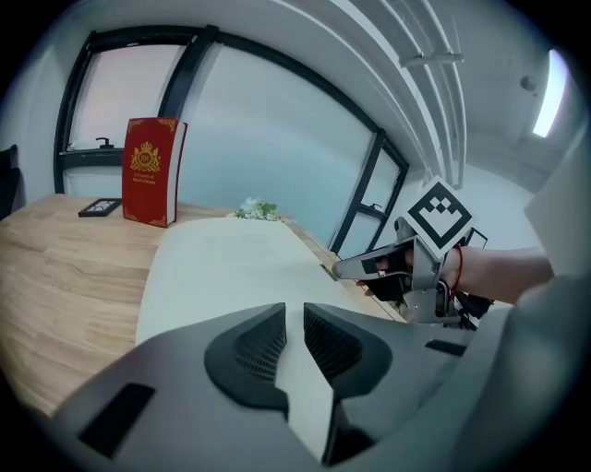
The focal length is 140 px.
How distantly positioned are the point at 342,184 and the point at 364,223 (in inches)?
28.67

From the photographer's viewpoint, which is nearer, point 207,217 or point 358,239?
point 207,217

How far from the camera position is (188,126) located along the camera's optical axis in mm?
589

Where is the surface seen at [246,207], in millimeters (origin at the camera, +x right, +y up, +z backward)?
(-134, 80, -377)

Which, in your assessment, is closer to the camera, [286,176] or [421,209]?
[421,209]

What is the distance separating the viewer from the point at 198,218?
40.3 centimetres

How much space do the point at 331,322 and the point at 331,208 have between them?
1.407 m

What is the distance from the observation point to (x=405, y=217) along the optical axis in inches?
4.71

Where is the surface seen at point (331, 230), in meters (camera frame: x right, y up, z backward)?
(0.432, 0.060, -1.544)

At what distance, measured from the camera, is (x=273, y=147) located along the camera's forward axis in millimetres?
877

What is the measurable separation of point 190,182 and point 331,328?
105.3 centimetres

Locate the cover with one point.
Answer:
(223, 266)

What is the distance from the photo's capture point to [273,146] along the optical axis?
2.869 ft

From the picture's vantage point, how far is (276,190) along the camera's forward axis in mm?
1045

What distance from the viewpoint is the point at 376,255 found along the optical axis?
0.495 feet

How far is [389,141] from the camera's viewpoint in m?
1.211

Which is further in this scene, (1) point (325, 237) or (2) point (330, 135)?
(1) point (325, 237)

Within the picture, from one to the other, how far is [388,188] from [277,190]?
1597 mm
